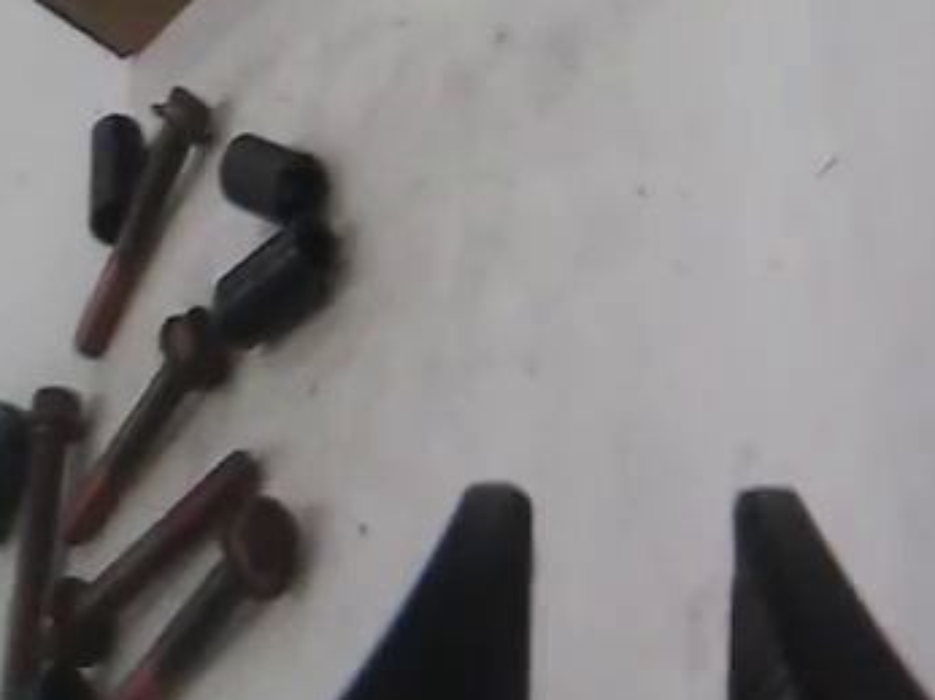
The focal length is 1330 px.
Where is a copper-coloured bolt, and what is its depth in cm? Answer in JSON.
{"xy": [195, 358], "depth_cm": 33.2}
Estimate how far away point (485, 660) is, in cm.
9.2
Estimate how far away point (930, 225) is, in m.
0.209
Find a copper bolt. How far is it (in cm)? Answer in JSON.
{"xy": [82, 604], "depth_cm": 31.3}
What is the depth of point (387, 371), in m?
0.289
